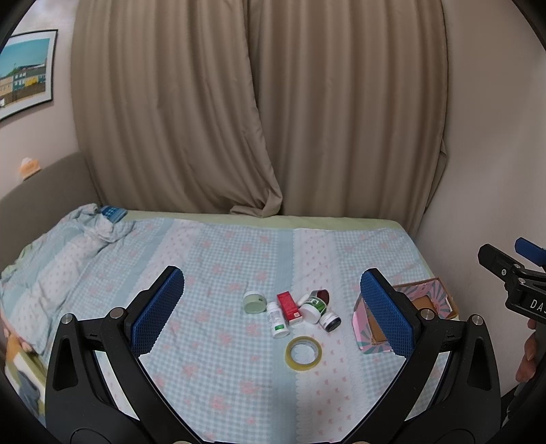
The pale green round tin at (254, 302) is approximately 0.079 meters in width.
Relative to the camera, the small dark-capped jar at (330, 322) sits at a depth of 0.553 meters.
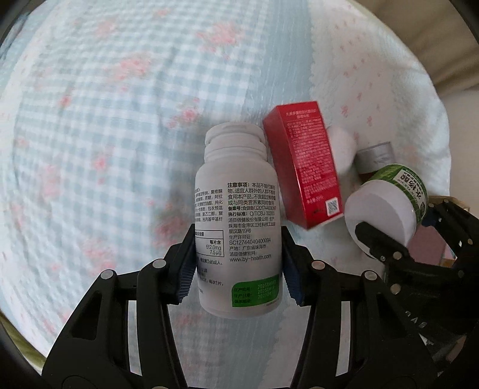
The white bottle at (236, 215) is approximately 0.049 meters in width.
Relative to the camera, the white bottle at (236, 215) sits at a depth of 0.091 meters.
